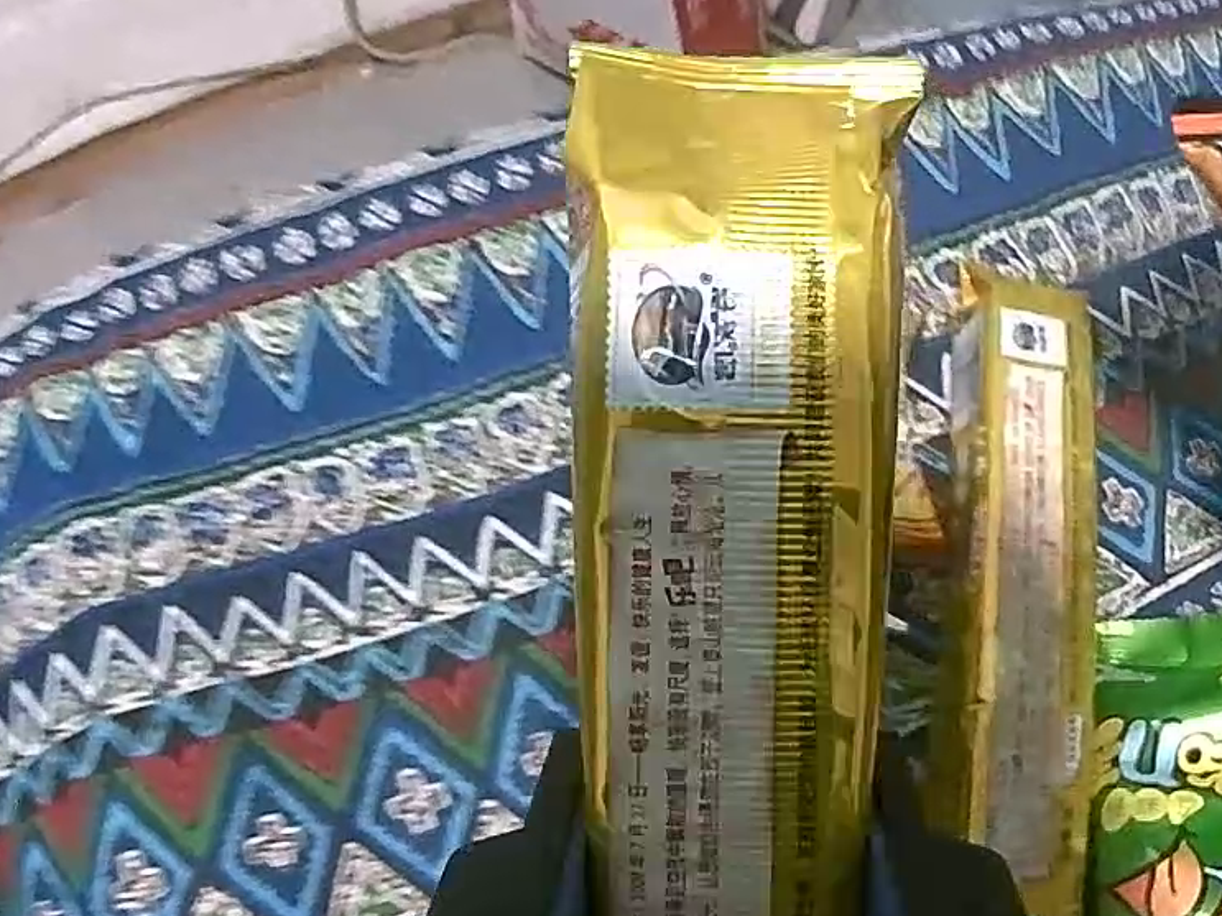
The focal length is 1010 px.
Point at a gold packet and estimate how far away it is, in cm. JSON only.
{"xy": [734, 706], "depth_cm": 9.6}
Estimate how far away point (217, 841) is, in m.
0.206
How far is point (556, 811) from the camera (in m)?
0.099
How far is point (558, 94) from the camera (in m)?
0.827
